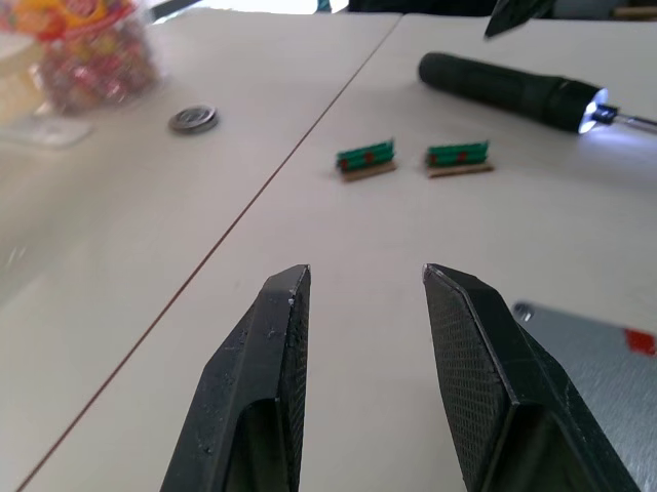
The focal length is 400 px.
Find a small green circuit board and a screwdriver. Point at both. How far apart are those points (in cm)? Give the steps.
Small green circuit board: pixel (446, 156), depth ≈ 30.8 cm
Screwdriver: pixel (569, 105), depth ≈ 32.0 cm
Offset across the image ≈ 11.3 cm
Depth offset = 32.0 − 30.8 = 1.2 cm
Straight-line distance = √(offset across the image² + depth offset²) = √(11.3² + 1.2²) = 11.4 cm
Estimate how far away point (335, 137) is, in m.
0.368
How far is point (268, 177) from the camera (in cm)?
33.5
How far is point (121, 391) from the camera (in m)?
0.213
